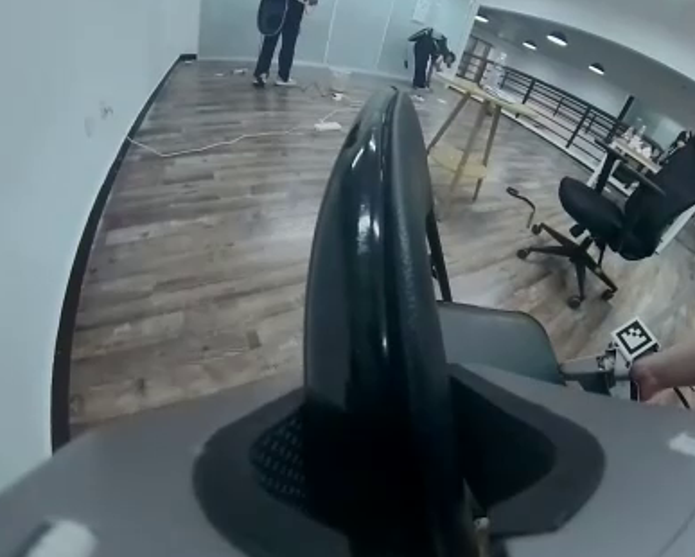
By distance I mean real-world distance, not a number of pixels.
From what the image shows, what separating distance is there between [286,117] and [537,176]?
2.567m

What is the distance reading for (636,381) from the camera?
315 mm

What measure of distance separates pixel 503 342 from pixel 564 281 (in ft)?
3.958

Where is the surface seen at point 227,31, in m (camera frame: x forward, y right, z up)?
(3.008, -2.002, 3.553)

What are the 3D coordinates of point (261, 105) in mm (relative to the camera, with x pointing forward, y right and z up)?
(2167, -842, 1534)

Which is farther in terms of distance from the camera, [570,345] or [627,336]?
[570,345]

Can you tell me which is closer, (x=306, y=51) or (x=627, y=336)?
(x=627, y=336)

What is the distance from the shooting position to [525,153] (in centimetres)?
275.1

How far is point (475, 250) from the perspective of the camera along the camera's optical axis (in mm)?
1322

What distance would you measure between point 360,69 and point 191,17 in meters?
3.000

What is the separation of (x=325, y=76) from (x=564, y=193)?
3.742 m

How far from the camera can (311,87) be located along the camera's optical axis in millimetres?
2816

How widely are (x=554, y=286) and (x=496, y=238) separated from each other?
17.08 inches

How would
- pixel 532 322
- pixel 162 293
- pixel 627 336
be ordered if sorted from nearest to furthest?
pixel 627 336, pixel 532 322, pixel 162 293

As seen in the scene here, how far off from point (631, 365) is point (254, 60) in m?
5.238

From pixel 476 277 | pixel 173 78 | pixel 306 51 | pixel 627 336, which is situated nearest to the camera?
pixel 627 336

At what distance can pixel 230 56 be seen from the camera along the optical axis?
3.333 metres

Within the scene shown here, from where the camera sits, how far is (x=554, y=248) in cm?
124.5

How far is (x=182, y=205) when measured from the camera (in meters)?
1.197

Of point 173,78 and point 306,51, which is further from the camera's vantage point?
point 306,51

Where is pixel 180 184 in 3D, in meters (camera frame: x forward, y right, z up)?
(1.289, -0.884, 0.455)

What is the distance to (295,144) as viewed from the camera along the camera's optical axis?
5.721ft

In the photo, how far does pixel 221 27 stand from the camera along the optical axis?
9.633ft
